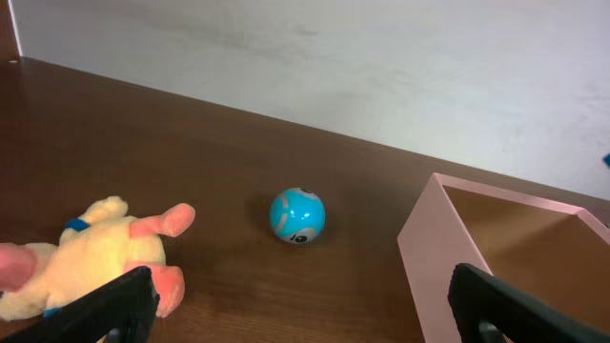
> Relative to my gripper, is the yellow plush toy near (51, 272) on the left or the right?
left
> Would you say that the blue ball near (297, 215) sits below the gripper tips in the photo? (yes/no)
no
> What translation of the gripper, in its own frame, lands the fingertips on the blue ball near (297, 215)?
0.3 in left, 4.1 in down, 7.4 in forward
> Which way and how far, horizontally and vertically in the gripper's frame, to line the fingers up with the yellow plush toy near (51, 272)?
7.1 in left, 3.4 in down
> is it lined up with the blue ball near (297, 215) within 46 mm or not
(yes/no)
no
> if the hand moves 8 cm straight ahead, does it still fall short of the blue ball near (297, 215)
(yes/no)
yes
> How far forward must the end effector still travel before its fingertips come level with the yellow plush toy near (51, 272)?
3.6 in
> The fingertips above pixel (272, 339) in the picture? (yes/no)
yes
